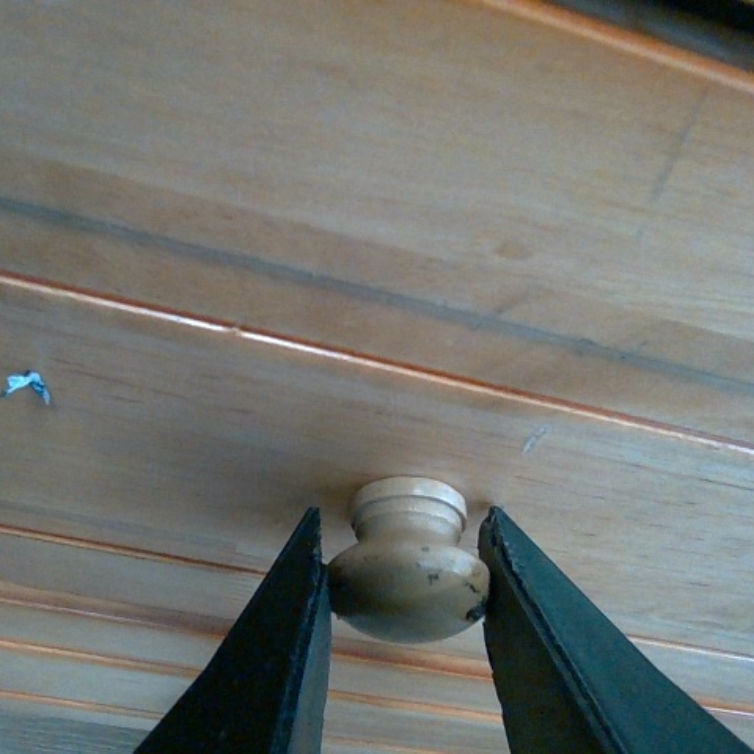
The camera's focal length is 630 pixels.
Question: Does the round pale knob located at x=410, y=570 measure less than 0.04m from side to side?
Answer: yes

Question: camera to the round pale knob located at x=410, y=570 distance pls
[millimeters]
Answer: Depth: 82mm.

